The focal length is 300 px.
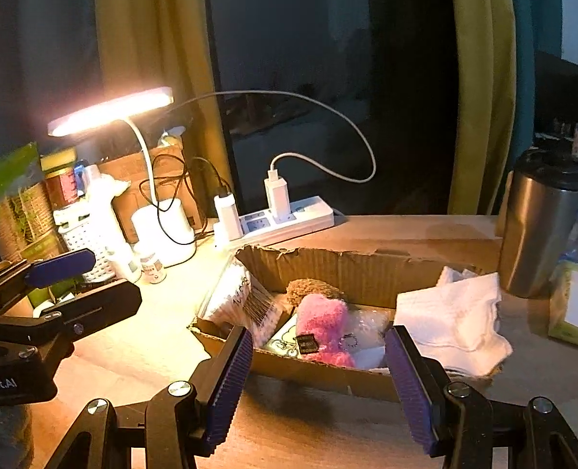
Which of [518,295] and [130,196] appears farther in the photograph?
[130,196]

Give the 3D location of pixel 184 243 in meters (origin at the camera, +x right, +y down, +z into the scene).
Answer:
(-0.171, 0.013, 0.464)

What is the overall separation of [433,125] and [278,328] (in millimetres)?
832

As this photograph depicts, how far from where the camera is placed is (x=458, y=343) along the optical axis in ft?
0.677

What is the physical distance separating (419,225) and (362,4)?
67.5 centimetres

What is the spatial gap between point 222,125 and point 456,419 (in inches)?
23.24

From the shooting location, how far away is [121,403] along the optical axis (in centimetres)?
24.7

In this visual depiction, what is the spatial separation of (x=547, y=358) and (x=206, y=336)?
33.9 centimetres

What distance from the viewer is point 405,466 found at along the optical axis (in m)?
0.165

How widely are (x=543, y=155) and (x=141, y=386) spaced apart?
1.660 ft

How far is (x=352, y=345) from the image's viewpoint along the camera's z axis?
227mm

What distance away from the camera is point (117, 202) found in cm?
47.8

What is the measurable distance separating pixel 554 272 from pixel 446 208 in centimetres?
77.3

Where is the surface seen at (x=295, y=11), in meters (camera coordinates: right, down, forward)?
(-0.001, -0.597, 0.631)

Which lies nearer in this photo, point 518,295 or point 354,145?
point 518,295

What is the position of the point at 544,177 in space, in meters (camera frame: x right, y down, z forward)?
(0.241, -0.061, 0.203)

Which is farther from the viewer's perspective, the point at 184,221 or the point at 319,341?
the point at 184,221

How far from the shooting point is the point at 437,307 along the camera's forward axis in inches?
9.55

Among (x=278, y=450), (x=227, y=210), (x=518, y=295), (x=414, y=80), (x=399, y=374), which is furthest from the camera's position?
(x=414, y=80)

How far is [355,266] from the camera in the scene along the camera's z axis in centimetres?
29.9

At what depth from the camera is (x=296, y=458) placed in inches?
7.49

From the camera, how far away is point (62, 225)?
1.253 ft

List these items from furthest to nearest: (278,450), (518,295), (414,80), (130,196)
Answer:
(414,80)
(130,196)
(518,295)
(278,450)
